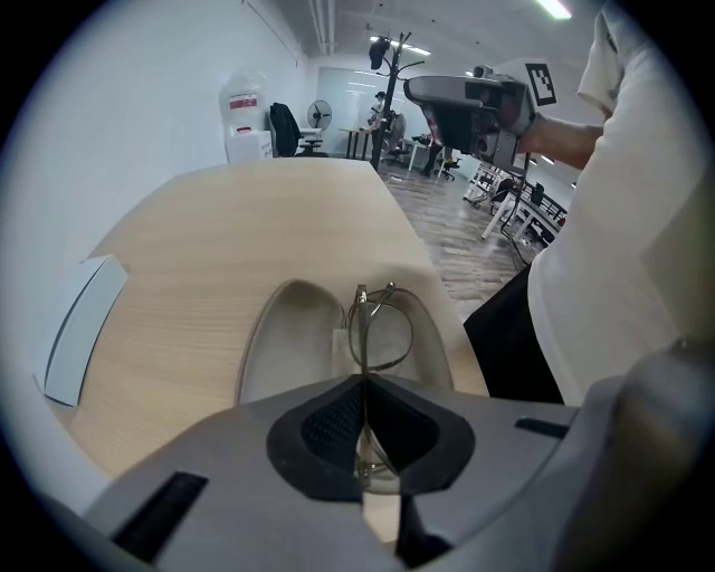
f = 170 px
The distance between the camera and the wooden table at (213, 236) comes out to 0.239 m.
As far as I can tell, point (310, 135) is 1.960 m from the camera.
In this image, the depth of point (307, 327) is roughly 0.168 m.
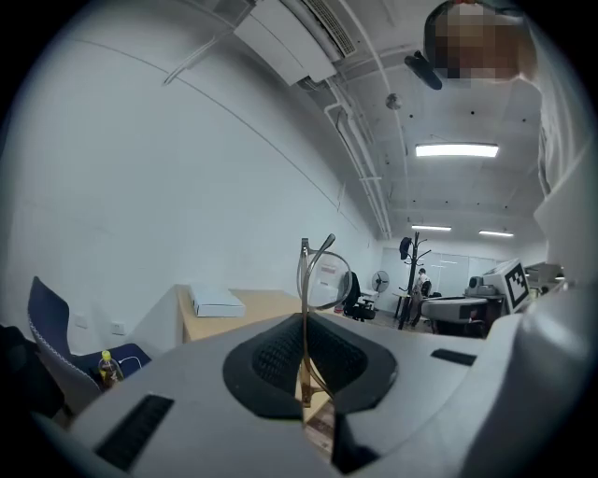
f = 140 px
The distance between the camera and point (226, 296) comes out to 0.712 m.
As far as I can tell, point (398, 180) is 3.168 m from the camera.
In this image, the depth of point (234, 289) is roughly 1.041 m.
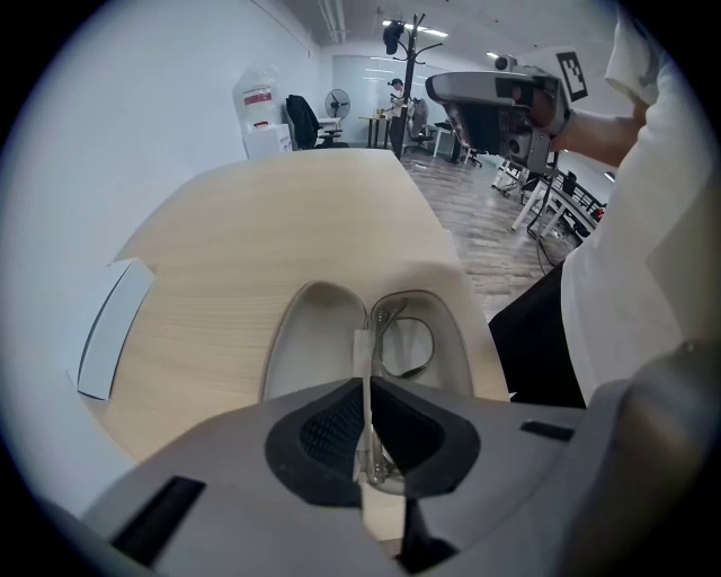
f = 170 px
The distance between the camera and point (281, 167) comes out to 0.461 m.
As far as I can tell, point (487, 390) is 0.140 m from the camera.
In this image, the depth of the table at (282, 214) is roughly 0.294 m.
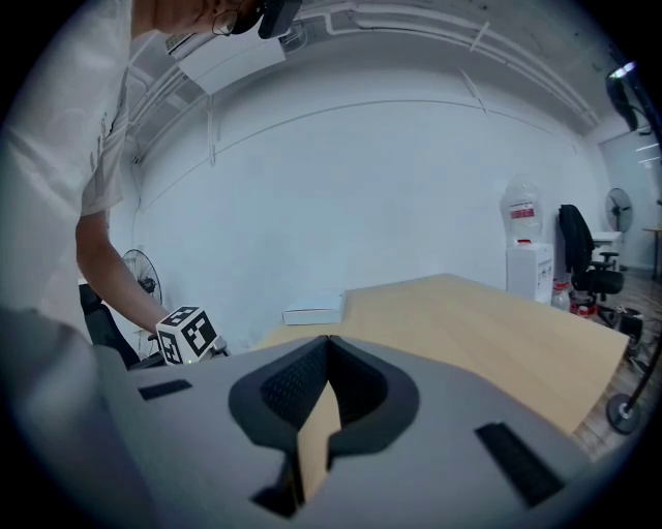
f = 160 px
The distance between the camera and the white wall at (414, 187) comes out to 0.940 m.
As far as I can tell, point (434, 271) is 0.962 m from the camera.
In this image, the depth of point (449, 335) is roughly 0.335 m.
